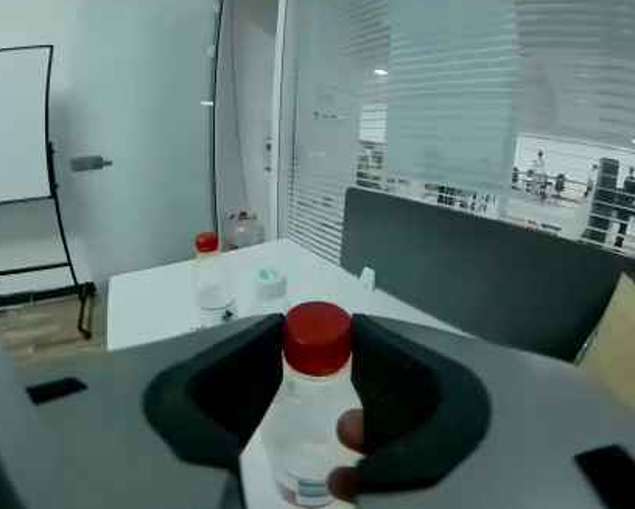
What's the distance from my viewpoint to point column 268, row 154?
198.0 centimetres.

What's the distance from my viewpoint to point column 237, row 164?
184.7 centimetres.

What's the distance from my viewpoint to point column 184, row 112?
121.2 centimetres.

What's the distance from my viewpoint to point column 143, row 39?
81.8 centimetres.

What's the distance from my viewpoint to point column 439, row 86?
39.4 centimetres.

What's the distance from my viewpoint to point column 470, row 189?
43.3 centimetres.

